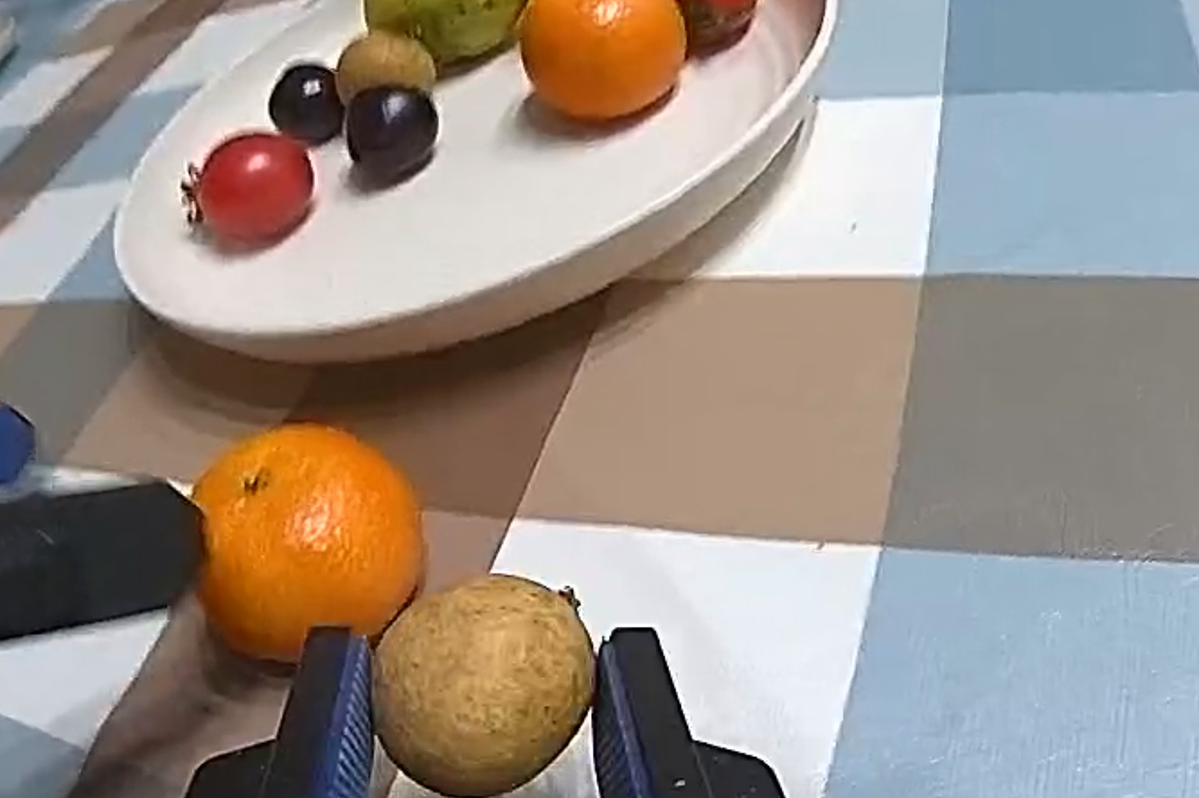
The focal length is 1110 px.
The plate at (x=531, y=212) — depth? A rough figure will do. Tell me briefly.
=> Looking through the camera, the plate at (x=531, y=212) is about 0.27 m away.
I'd like the distance from the camera to the tomato at (x=250, y=187). A rough figure will do. Tell me briefly.
=> From the viewpoint of this photo, the tomato at (x=250, y=187) is 0.29 m away.
Work out how far the small brown fruit at (x=480, y=665) is from the camera's viewpoint. A rough figure will do. Tell me briefly.
=> The estimated depth of the small brown fruit at (x=480, y=665) from the camera is 0.12 m.
Is the tomato at (x=250, y=187) more than 0.02 m in width? (Y/N)
=> Y
